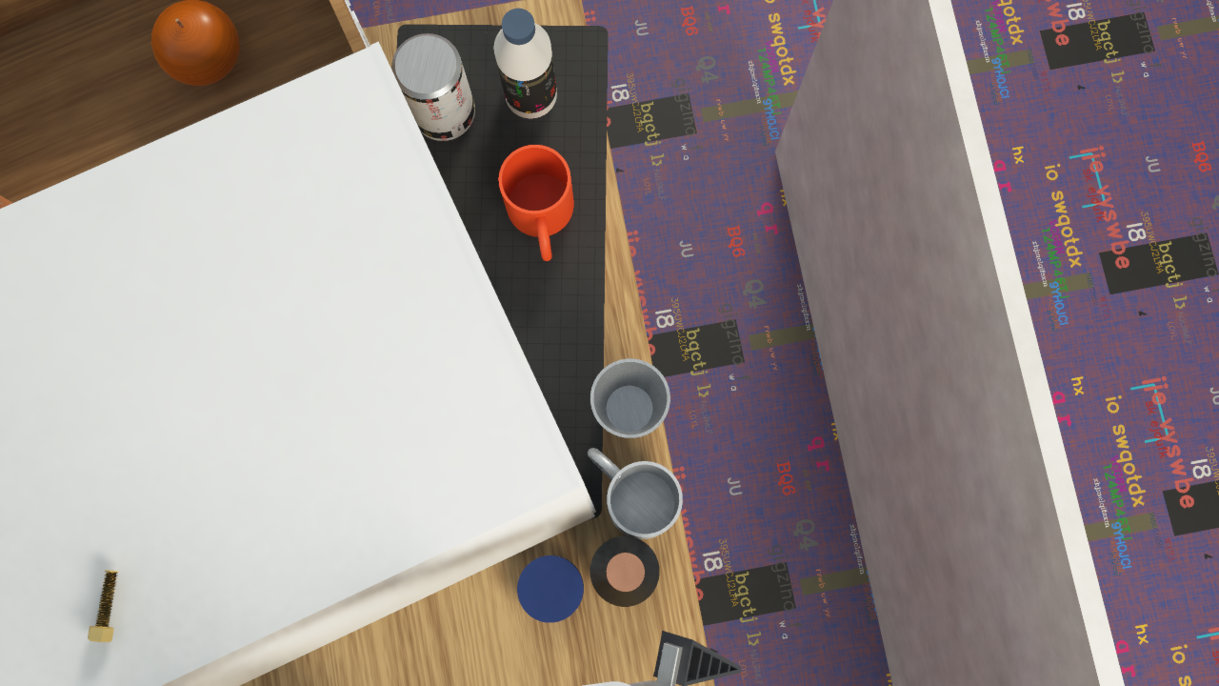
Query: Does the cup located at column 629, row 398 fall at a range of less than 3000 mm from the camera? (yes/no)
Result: yes
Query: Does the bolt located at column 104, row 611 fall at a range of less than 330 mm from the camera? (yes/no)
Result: no
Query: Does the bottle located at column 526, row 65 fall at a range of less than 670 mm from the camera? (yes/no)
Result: no
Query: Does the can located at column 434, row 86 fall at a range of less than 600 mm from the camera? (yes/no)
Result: no
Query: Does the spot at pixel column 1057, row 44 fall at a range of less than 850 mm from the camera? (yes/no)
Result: no
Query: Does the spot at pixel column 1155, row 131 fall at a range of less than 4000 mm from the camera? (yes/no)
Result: yes
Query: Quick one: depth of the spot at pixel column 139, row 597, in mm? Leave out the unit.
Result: 703
